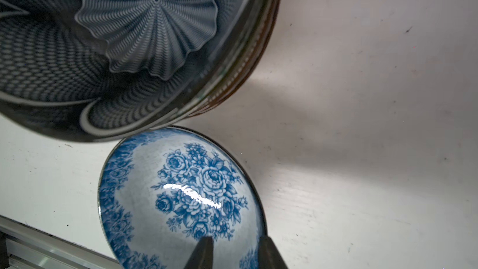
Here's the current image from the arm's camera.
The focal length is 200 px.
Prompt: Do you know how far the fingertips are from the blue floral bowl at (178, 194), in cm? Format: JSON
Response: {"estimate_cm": 8.9}

